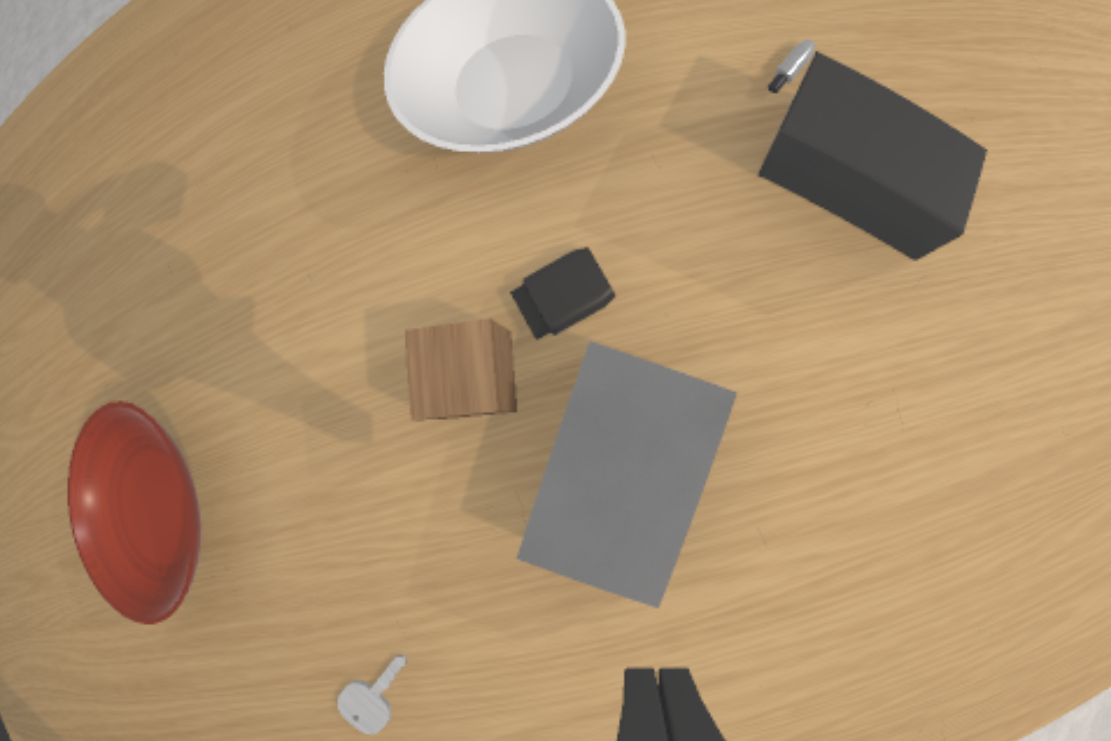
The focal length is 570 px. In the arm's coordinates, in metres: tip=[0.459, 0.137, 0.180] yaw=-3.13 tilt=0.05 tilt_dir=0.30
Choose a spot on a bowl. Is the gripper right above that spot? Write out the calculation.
Bowl: pixel (504, 57)
Where the gripper would land: (649, 575)
Gap right in the picture ~ -0.069 m
Gap up in the picture ~ 0.232 m
Picture right, in the arm's axes = (cos(yaw), sin(yaw)) = (cos(-3.13), sin(-3.13)) = (-1.000, -0.012)
Picture up, in the arm's axes = (-sin(yaw), cos(yaw)) = (0.012, -1.000)
Move = gap right * picture right + gap up * picture up = -0.069 * (-1.000, -0.012) + 0.232 * (0.012, -1.000) = (0.072, -0.231) m
Goal = tip + move = (0.459, 0.137) + (0.072, -0.231) = (0.531, -0.094) m
Distance to move = sqrt(0.072**2 + (-0.231)**2) = 0.242 m
Lined up (within 0.02 m)? 0.242 >= 0.02, so no
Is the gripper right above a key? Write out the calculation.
Key: pixel (369, 700)
Where the gripper would land: (649, 575)
Gap right in the picture ~ -0.136 m
Gap up in the picture ~ -0.081 m
Picture right, in the arm's axes = (cos(yaw), sin(yaw)) = (cos(-3.13), sin(-3.13)) = (-1.000, -0.012)
Picture up, in the arm's axes = (-sin(yaw), cos(yaw)) = (0.012, -1.000)
Move = gap right * picture right + gap up * picture up = -0.136 * (-1.000, -0.012) + (-0.081) * (0.012, -1.000) = (0.135, 0.083) m
Goal = tip + move = (0.459, 0.137) + (0.135, 0.083) = (0.594, 0.220) m
Distance to move = sqrt(0.135**2 + 0.083**2) = 0.158 m
Lined up (within 0.02 m)? 0.158 >= 0.02, so no
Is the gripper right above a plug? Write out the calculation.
Plug: pixel (562, 292)
Where the gripper would land: (649, 575)
Gap right in the picture ~ -0.036 m
Gap up in the picture ~ 0.108 m
Picture right, in the arm's axes = (cos(yaw), sin(yaw)) = (cos(-3.13), sin(-3.13)) = (-1.000, -0.012)
Picture up, in the arm's axes = (-sin(yaw), cos(yaw)) = (0.012, -1.000)
Move = gap right * picture right + gap up * picture up = -0.036 * (-1.000, -0.012) + 0.108 * (0.012, -1.000) = (0.037, -0.108) m
Goal = tip + move = (0.459, 0.137) + (0.037, -0.108) = (0.496, 0.029) m
Distance to move = sqrt(0.037**2 + (-0.108)**2) = 0.114 m
Lined up (within 0.02 m)? 0.114 >= 0.02, so no
